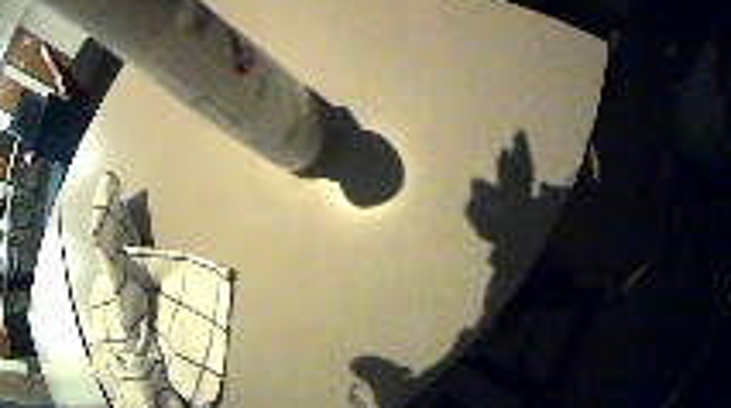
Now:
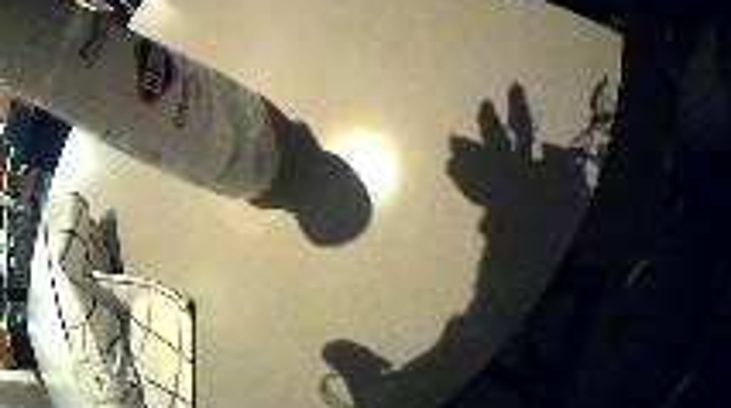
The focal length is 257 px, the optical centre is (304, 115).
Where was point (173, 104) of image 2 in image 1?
[257, 78]
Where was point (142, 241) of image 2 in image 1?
[177, 216]
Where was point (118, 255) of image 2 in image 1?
[148, 231]
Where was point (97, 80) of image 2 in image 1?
[207, 52]
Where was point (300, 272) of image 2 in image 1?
[340, 232]
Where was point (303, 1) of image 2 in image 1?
[340, 7]
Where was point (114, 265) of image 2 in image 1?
[144, 241]
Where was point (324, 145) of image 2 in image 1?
[365, 125]
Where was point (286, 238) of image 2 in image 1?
[327, 207]
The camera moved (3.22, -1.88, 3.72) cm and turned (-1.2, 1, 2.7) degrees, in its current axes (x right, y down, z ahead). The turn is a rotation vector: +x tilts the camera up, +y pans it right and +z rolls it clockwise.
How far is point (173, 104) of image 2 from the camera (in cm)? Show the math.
Same point in image 1: (257, 78)
Lens distortion: too large to triangulate
Depth by eye ≈ 12.4 cm
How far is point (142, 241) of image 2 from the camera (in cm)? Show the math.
Same point in image 1: (177, 216)
Lens distortion: too large to triangulate
Depth by eye ≈ 25.0 cm
